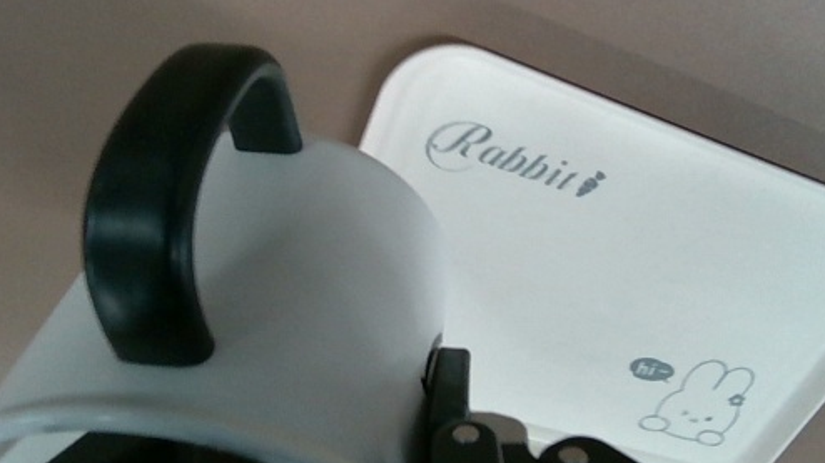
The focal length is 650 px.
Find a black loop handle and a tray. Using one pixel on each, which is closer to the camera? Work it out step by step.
Black loop handle: at (211, 86), depth ≈ 10.4 cm
Tray: at (667, 298), depth ≈ 34.9 cm
Comparison: 10.4 < 34.9
Closer to the camera: black loop handle
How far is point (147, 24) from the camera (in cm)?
27.2
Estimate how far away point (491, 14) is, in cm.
27.9
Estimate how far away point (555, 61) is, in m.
0.290
